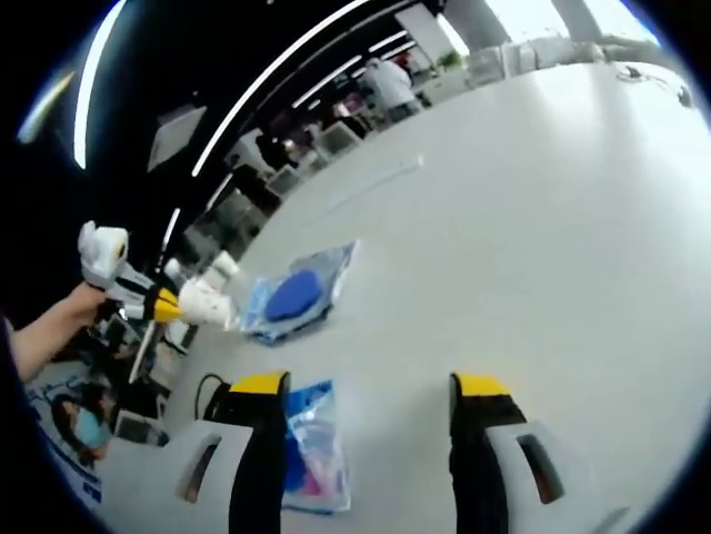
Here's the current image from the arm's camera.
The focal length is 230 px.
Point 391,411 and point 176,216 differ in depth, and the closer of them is point 391,411.
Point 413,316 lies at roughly seventeen centimetres from the camera.
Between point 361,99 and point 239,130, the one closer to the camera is point 361,99.
